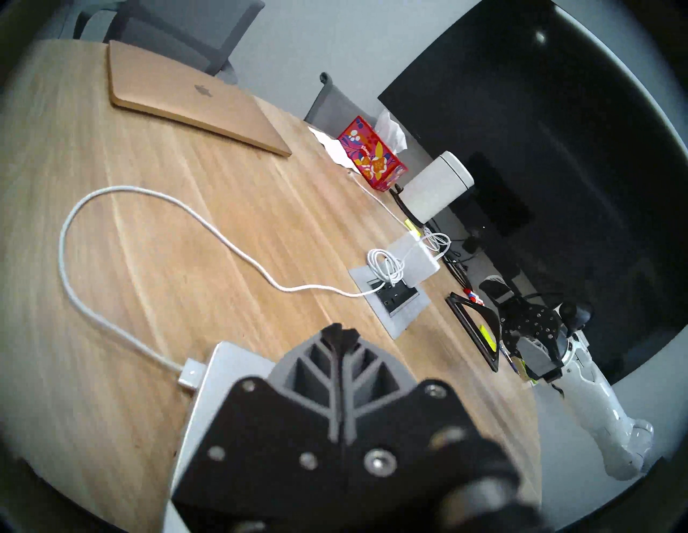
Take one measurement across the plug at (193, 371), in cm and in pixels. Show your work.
Actual span ≈ 1.7 cm
Opposite edges: (186, 389), (197, 361)
Span in pixels = √((197 − 186)² + (389 − 361)²) = 30 px
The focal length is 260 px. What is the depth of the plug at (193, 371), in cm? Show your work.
Depth = focal length × actual span / span in pixels = 260 × 1.7 / 30 = 14.7 cm
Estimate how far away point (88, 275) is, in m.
0.14
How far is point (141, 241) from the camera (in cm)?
18.3
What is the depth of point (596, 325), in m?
0.81
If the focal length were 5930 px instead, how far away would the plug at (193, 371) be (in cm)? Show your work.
Depth = focal length × actual span / span in pixels = 5930 × 1.7 / 30 = 336.0 cm
